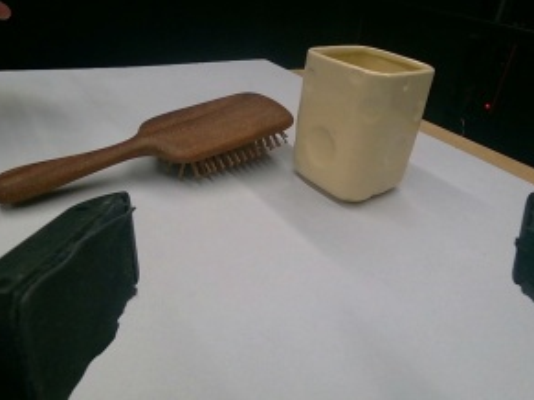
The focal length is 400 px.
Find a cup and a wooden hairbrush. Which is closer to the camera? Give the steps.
Cup: at (366, 85), depth: about 27.2 cm
Wooden hairbrush: at (219, 133), depth: about 32.0 cm
Compare the depths: 27.2 < 32.0
Answer: cup
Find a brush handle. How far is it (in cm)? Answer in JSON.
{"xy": [22, 184], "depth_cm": 26.3}
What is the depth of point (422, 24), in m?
1.425
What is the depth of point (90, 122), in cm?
40.5
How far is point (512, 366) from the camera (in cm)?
20.4
